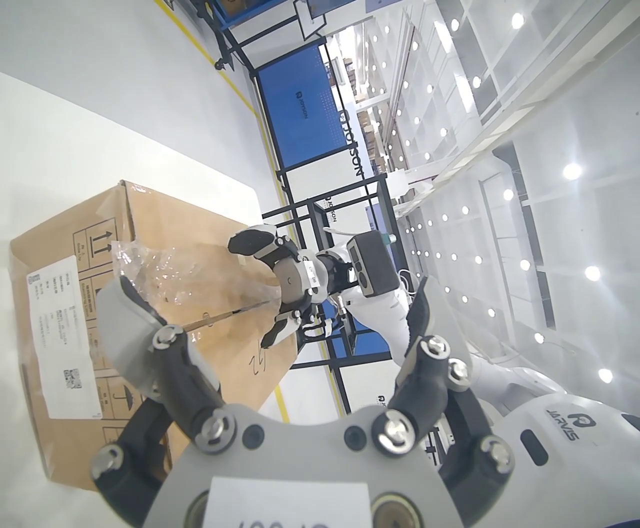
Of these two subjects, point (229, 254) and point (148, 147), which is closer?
point (229, 254)

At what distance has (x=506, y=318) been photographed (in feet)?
15.232

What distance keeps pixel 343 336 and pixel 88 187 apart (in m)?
1.057

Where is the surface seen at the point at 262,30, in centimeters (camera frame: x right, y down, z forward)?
(-49.0, -267.6, 253.6)

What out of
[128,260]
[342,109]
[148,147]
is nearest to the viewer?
[128,260]

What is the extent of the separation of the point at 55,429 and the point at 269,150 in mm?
3414

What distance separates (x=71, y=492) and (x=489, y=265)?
6.062 m

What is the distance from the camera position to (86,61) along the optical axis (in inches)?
35.73

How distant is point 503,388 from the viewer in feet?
1.560

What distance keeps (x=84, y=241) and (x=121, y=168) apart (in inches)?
10.59

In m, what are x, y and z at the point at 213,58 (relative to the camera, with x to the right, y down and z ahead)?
(-0.858, -1.956, 2.120)

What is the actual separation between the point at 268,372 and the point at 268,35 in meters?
3.670

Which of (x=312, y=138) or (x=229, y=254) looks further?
(x=312, y=138)

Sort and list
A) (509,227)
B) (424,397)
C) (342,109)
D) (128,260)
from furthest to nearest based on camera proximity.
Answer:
(509,227) > (342,109) > (128,260) > (424,397)

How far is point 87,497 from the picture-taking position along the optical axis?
209 mm

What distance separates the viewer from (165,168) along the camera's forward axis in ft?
1.410

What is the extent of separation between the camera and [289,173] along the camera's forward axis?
321.7 cm

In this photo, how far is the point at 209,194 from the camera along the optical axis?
21.75 inches

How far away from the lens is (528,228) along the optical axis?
14.190ft

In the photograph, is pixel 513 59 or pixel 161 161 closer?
pixel 161 161

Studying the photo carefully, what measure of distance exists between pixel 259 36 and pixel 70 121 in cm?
328.1

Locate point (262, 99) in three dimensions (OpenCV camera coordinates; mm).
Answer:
(-585, -2260, 3139)

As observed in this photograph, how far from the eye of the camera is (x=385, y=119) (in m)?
4.966
